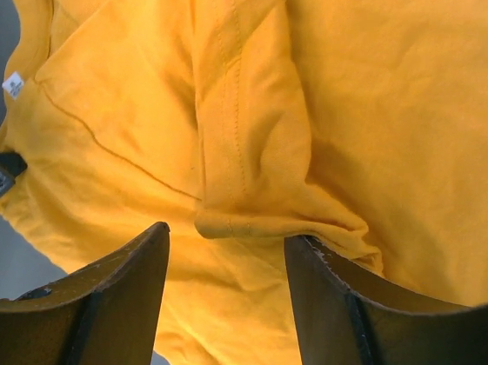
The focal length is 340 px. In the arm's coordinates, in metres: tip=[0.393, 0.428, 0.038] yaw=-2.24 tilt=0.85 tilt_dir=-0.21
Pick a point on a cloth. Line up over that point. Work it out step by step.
Cloth: pixel (249, 109)
Where the gripper would land: (226, 228)
Error right in the picture ≈ 0.014 m
Error up in the picture ≈ 0.050 m
Picture right, in the arm's axes = (cos(yaw), sin(yaw)) = (cos(-2.24), sin(-2.24)) = (-0.620, -0.784)
Picture up, in the arm's axes = (-sin(yaw), cos(yaw)) = (0.784, -0.620)
Move = error right * picture right + error up * picture up = 0.014 * (-0.620, -0.784) + 0.050 * (0.784, -0.620) = (0.031, -0.042) m
Target = tip + move = (0.393, 0.428) + (0.031, -0.042) = (0.424, 0.386) m
Distance to move = sqrt(0.031^2 + (-0.042)^2) = 0.052 m
Already lined up (within 0.02 m)? 0.052 >= 0.02, so no
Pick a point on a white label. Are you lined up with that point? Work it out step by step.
White label: pixel (13, 83)
Where the gripper would land: (226, 228)
Error right in the picture ≈ -0.139 m
Error up in the picture ≈ 0.069 m
Picture right, in the arm's axes = (cos(yaw), sin(yaw)) = (cos(-2.24), sin(-2.24)) = (-0.620, -0.784)
Picture up, in the arm's axes = (-sin(yaw), cos(yaw)) = (0.784, -0.620)
Move = error right * picture right + error up * picture up = -0.139 * (-0.620, -0.784) + 0.069 * (0.784, -0.620) = (0.140, 0.066) m
Target = tip + move = (0.393, 0.428) + (0.140, 0.066) = (0.533, 0.494) m
Distance to move = sqrt(0.140^2 + 0.066^2) = 0.155 m
Lined up (within 0.02 m)? 0.155 >= 0.02, so no
